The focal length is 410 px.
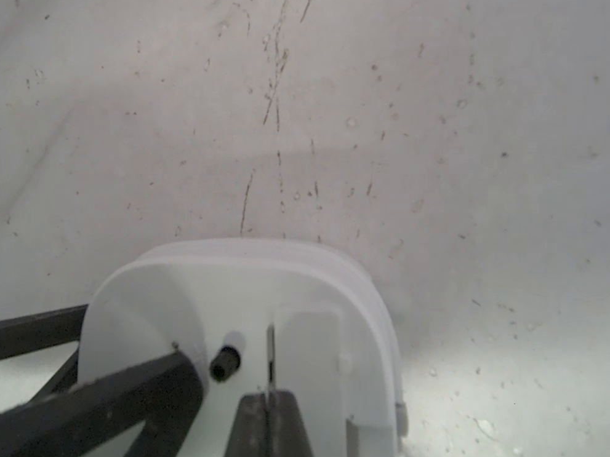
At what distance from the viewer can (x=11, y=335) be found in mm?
118

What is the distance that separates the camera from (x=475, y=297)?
13.7cm

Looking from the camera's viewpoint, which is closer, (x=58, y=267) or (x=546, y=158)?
(x=546, y=158)

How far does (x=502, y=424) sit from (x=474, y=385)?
1.3cm

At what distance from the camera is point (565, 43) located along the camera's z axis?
12.7cm

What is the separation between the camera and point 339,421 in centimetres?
10.8

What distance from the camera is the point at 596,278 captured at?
131 mm

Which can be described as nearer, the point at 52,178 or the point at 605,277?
the point at 605,277

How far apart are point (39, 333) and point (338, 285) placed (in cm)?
9.2

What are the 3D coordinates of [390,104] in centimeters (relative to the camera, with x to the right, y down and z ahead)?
(2.7, -3.9, 13.6)

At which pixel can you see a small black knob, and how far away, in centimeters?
(224, 363), 10.6 centimeters

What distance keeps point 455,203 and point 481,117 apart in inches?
1.03

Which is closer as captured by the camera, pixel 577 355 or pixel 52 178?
pixel 577 355

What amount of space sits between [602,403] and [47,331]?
165mm

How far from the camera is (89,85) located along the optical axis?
0.505ft

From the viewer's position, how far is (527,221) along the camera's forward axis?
133mm

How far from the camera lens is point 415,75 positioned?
0.134m

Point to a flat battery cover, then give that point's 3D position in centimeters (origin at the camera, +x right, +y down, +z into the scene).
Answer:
(310, 350), at (0.1, 2.8, 10.7)

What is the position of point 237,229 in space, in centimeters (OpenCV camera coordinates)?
(-2.5, 0.0, 14.8)
